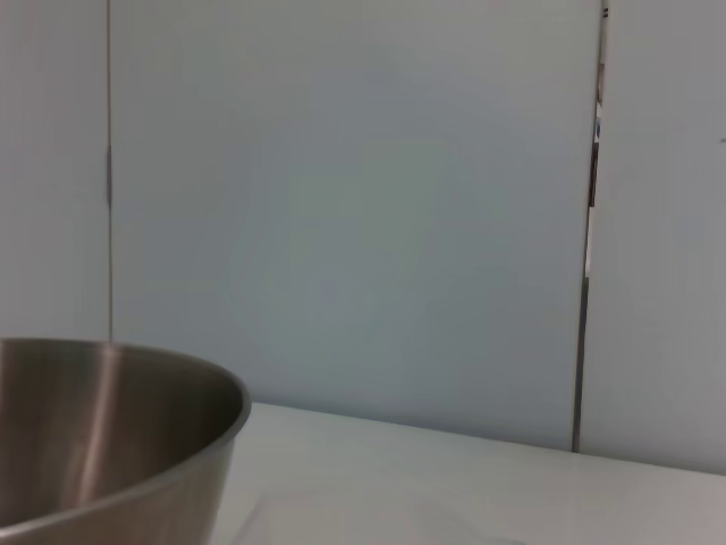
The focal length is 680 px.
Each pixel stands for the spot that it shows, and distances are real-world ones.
Operator: Judging from the image, how far is point (446, 281) from point (151, 368)?
Robot: Close to 9.9 in.
Operator: Judging from the image, how far is point (553, 519) from point (580, 285)?
Robot: Close to 6.5 in.
Operator: Judging from the image, how far is point (642, 102) from point (701, 438)?
Robot: Close to 8.7 in.
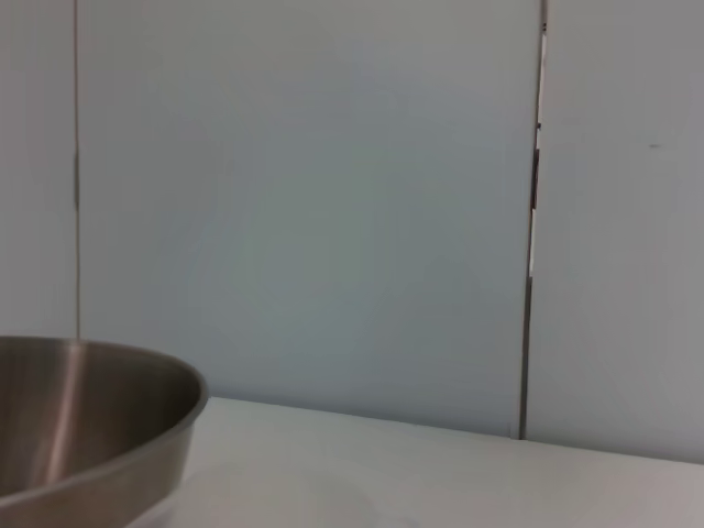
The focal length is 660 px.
Operator: Judging from the image, how far is point (391, 436) from point (504, 248)?
Robot: Close to 6.3 in.
Operator: Judging from the image, how far is point (560, 470) from point (410, 78)?
Robot: Close to 11.6 in.
Operator: Judging from the image, how far is point (506, 441) from point (162, 385)?
Robot: Close to 11.0 in.
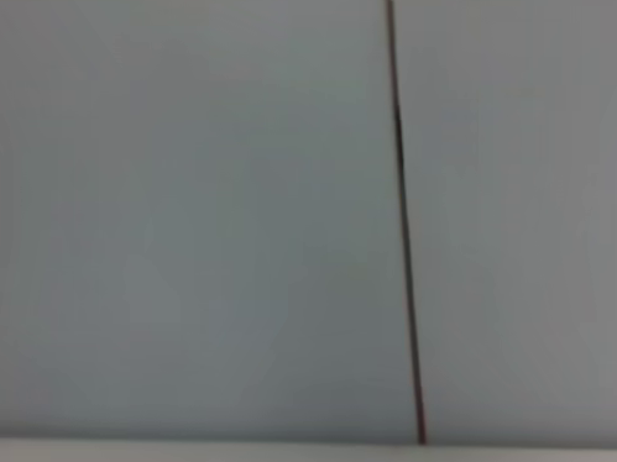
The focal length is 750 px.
Operator: Judging from the image, how far is point (1, 167) from point (378, 277)?
Robot: Close to 11.5 in.
Operator: Judging from the image, how far is point (474, 6) from point (419, 56)?
Robot: Close to 1.6 in.
Operator: Judging from the image, how far is point (69, 299) from point (25, 189)?
Robot: Close to 3.4 in.
